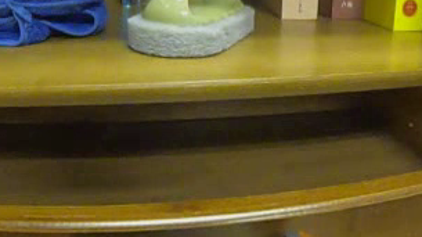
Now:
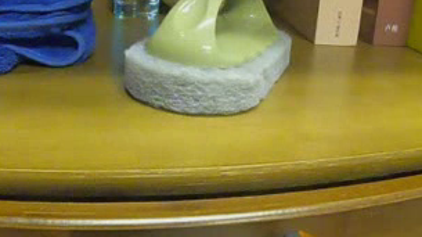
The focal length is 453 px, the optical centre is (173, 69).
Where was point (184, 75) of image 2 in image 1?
[167, 30]
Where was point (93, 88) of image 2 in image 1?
[106, 47]
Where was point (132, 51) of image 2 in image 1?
[132, 19]
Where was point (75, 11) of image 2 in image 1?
out of view
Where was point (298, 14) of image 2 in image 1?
out of view
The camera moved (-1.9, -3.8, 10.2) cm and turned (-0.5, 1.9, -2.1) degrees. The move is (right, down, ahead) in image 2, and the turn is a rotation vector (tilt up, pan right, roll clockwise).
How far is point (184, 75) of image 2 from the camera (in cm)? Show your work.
Match in image 1: (167, 30)
Lens distortion: too large to triangulate
Estimated depth ≈ 21.8 cm
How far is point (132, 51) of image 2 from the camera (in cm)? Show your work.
Match in image 1: (132, 19)
Lens distortion: too large to triangulate
Estimated depth ≈ 24.2 cm
